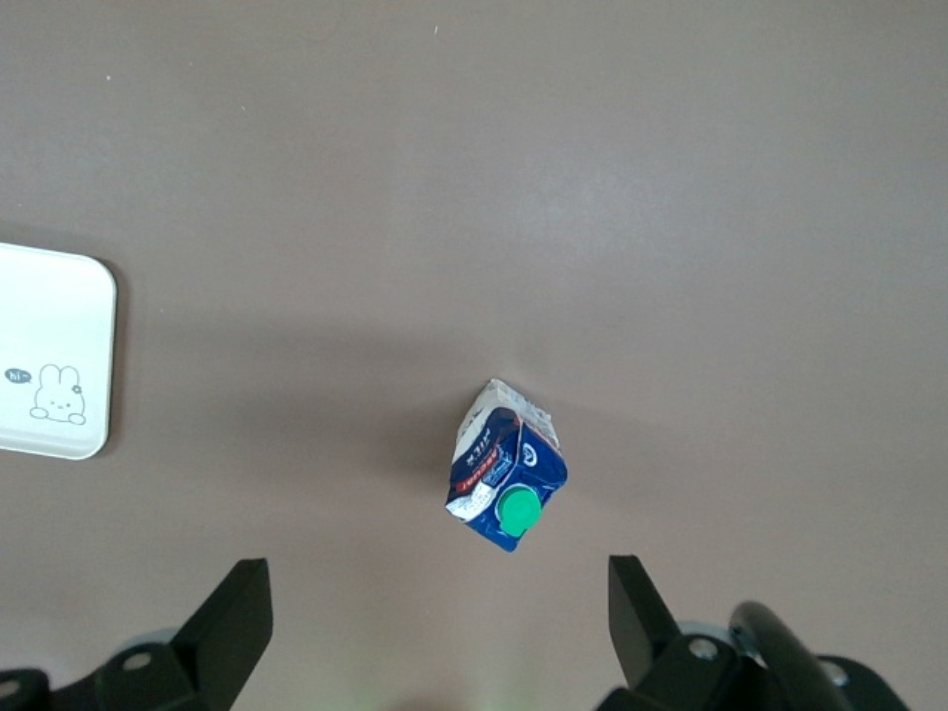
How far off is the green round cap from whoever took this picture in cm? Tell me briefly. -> It's 42.0 cm away.
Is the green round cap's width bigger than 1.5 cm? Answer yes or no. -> yes
